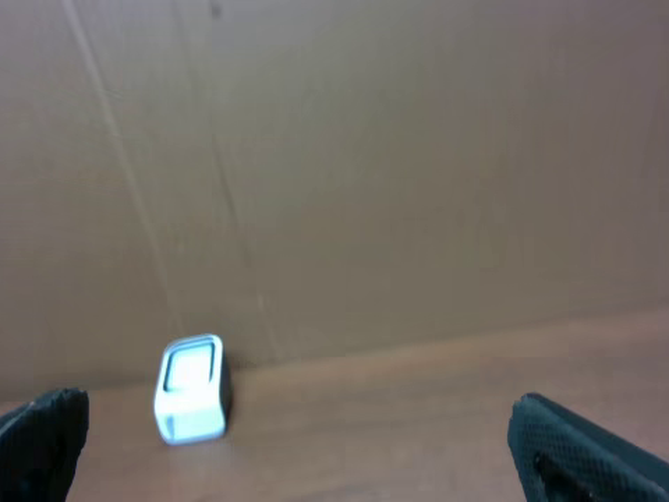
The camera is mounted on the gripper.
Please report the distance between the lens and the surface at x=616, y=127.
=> The surface at x=616, y=127 sits about 0.599 m away.
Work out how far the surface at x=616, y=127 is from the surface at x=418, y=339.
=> Close to 0.388 m.
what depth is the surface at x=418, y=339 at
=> Roughly 0.711 m from the viewpoint.
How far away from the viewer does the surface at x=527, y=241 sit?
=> About 0.655 m from the camera.
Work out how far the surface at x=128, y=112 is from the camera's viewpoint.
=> 0.597 m from the camera.
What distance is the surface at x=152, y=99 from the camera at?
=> Its depth is about 0.591 m.
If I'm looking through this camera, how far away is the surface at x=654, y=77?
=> Close to 0.578 m.
